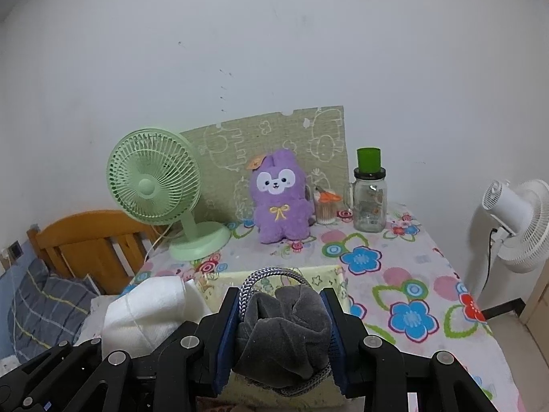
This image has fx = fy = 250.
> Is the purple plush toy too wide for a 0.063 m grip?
yes
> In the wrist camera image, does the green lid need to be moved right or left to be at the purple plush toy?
left
